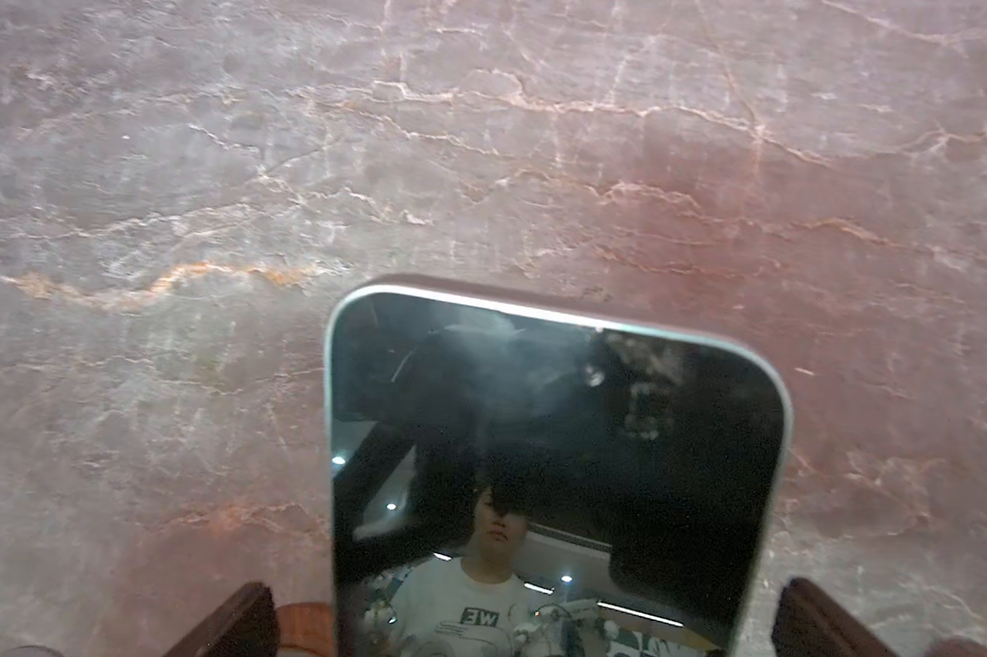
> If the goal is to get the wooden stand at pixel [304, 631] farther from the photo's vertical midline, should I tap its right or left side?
right
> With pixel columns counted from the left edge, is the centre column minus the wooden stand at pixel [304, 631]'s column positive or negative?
positive
